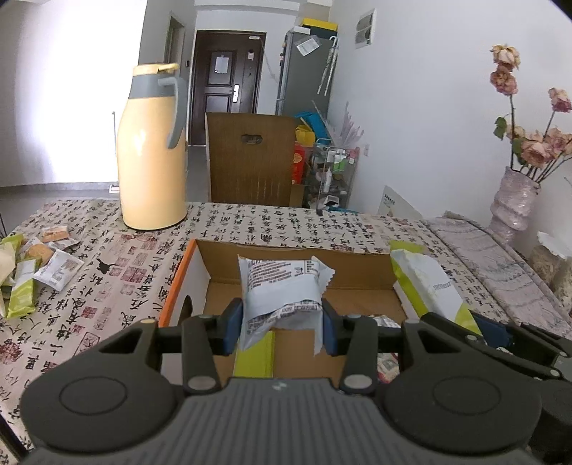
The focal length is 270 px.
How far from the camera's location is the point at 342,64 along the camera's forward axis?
2227mm

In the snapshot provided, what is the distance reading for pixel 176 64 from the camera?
35.1 cm

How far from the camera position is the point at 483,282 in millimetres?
437

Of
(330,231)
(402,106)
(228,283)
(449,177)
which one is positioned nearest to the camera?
(228,283)

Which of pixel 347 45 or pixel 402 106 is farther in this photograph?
pixel 347 45

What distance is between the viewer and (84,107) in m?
1.938

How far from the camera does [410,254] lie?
0.635ft

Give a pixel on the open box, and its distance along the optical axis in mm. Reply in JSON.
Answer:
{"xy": [200, 272], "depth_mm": 337}

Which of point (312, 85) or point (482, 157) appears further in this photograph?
point (312, 85)

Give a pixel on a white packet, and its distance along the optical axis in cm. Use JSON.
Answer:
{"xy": [282, 286], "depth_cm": 14.2}

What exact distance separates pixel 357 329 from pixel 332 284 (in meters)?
0.306

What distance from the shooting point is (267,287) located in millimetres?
142

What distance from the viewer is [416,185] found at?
1.229 meters

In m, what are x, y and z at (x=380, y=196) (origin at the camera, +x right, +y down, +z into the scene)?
(0.632, -0.268, 1.609)

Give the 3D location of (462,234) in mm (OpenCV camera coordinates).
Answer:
(497, -12, 612)

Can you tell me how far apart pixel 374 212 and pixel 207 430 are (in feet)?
5.827

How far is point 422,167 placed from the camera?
46.21 inches

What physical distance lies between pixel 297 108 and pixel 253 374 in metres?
2.968

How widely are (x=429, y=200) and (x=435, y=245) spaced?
67.8 cm
